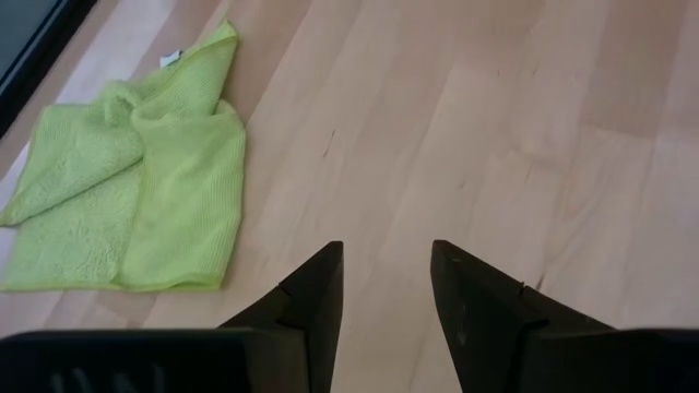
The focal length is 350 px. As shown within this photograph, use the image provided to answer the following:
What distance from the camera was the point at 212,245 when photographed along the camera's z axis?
251 mm

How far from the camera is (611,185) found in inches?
8.80

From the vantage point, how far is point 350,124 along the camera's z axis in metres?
0.273

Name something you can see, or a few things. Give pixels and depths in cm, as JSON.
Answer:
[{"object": "table", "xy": [360, 142], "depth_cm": 26.6}]

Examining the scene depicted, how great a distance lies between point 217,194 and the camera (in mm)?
261

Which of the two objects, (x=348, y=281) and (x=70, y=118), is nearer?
(x=348, y=281)

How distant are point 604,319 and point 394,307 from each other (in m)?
0.121

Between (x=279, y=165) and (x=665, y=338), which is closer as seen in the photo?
(x=665, y=338)

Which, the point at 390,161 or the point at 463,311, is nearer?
the point at 463,311

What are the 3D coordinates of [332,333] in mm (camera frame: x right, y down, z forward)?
(-5, 32, 85)

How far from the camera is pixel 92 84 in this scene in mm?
338

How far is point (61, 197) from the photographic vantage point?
0.958ft

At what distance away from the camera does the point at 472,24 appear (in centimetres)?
28.0

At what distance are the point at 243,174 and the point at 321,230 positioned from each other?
79mm

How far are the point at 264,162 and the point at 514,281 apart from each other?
23.1 cm

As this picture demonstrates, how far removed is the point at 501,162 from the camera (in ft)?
0.793

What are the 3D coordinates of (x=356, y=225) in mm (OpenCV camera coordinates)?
(3, 18, 247)

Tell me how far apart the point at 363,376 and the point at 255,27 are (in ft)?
0.992
